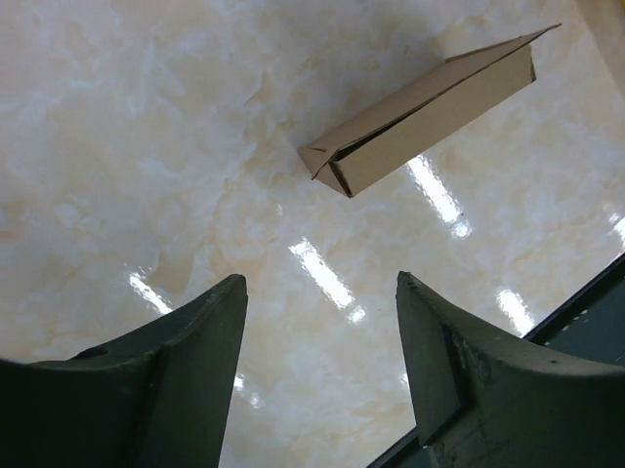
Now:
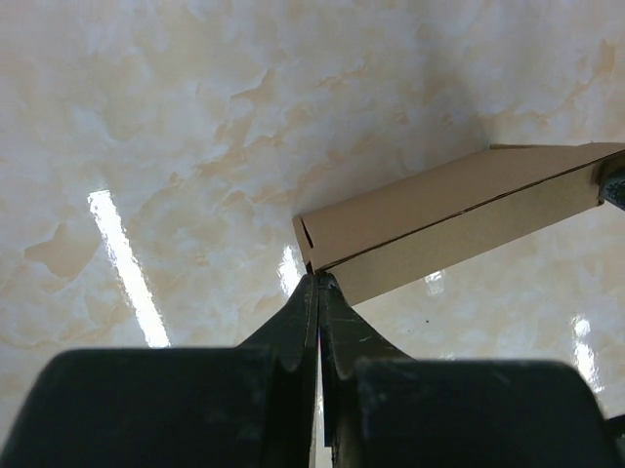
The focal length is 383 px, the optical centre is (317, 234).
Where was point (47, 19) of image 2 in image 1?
[96, 106]
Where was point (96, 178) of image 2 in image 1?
[172, 207]
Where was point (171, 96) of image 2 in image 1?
[201, 122]
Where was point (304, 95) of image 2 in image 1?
[295, 79]
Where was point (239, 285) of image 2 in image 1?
[307, 244]
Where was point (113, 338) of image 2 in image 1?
hidden
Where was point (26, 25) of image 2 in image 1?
[84, 117]
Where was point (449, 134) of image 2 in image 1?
[415, 61]
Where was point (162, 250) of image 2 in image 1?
[240, 241]
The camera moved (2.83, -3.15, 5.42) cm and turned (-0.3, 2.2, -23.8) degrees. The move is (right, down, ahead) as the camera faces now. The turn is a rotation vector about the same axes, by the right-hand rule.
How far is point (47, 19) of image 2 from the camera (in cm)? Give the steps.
Match in image 1: (96, 106)
Lens distortion: small
Without the rotation = (96, 106) rotated by (0.3, -2.2, 23.8) degrees = (149, 18)
Shift in x = 149 - 47 = 102 px
Pixels from centre = 149 - 317 = -168 px
Depth = (focal length · move right - pixels from centre · move ahead) / shift = (383 · 2.83 - (-168) · 5.42) / 102 = (1083.89 - (-910.56)) / 102 = 1994.45 / 102 = 19.6 cm
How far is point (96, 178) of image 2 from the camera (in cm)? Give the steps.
Match in image 1: (172, 207)
Lens distortion: small
Without the rotation = (172, 207) rotated by (0.3, -2.2, 23.8) degrees = (179, 145)
Shift in x = 179 - 96 = 83 px
Pixels from centre = 179 - 317 = -138 px
Depth = (focal length · move right - pixels from centre · move ahead) / shift = (383 · 2.83 - (-138) · 5.42) / 83 = (1083.89 - (-747.96)) / 83 = 1831.85 / 83 = 22.1 cm
